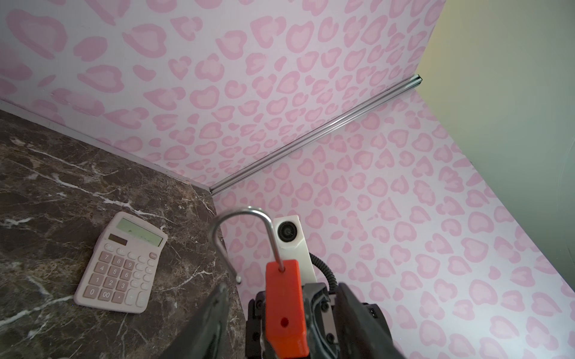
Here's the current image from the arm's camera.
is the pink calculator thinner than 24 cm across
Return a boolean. True
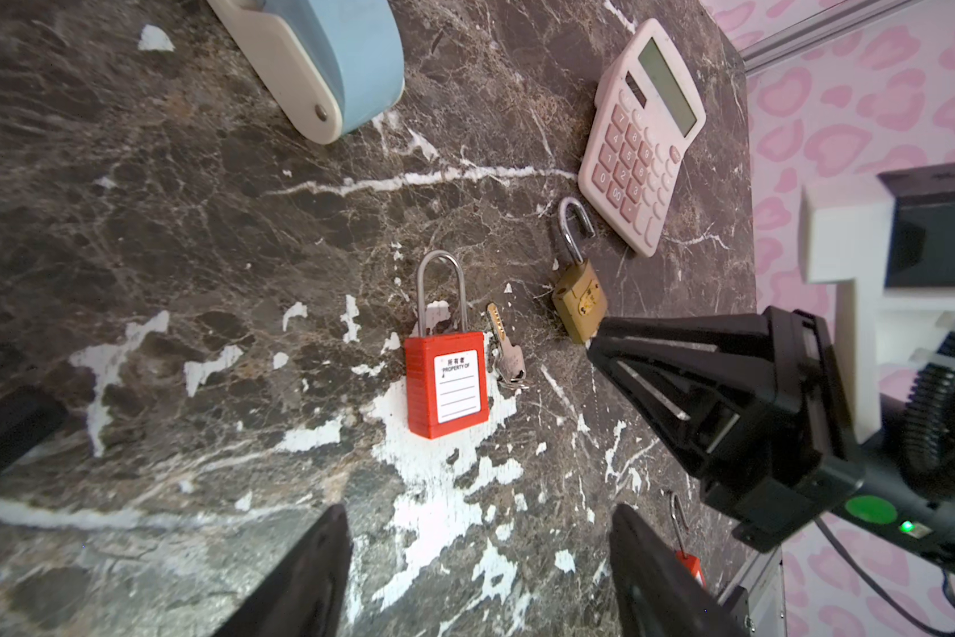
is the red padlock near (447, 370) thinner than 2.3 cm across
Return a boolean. False
